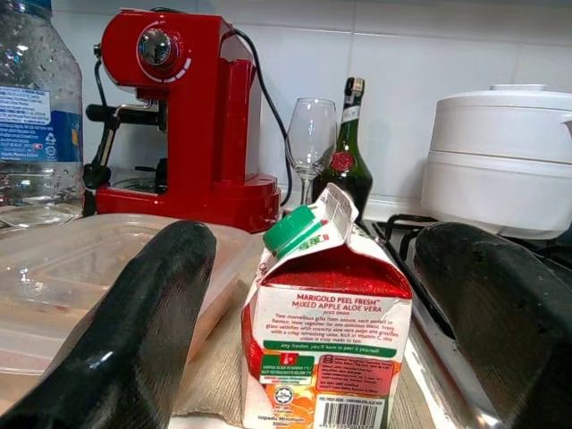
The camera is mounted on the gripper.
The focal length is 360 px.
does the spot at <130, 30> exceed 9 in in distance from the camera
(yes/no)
yes

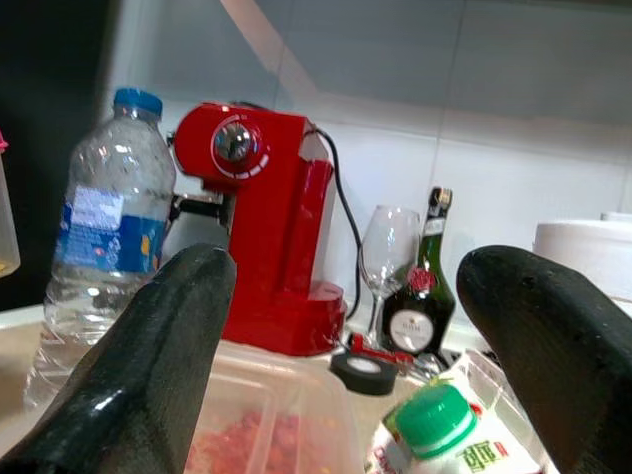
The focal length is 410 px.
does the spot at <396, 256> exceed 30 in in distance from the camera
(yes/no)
no

